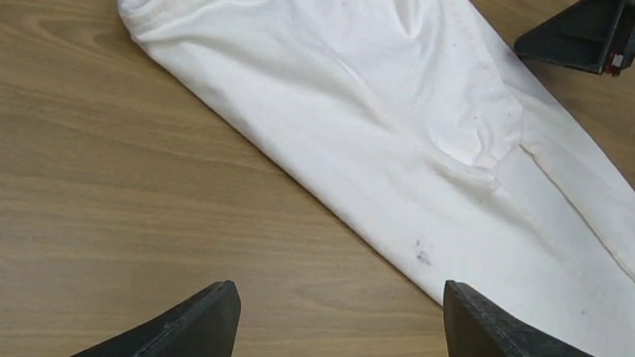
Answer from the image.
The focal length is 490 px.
Question: How far apart are the fingertips and the white cloth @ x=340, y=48? Reply in plain English.
Answer: I'd put it at 268 millimetres.

